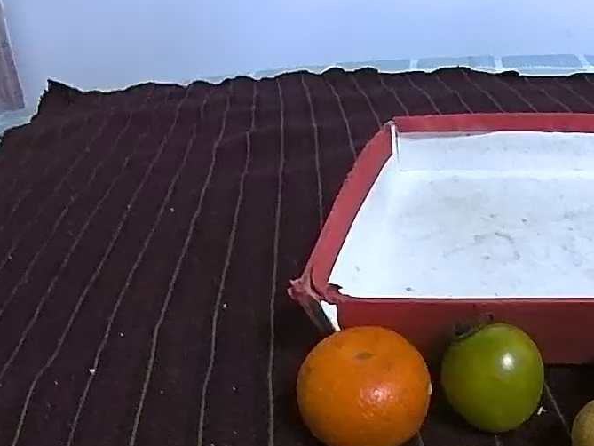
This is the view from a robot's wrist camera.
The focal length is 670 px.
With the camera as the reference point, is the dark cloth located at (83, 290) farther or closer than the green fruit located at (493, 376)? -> Farther.
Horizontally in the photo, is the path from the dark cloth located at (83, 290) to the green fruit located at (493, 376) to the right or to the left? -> Right.
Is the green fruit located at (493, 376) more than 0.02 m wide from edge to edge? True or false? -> True.
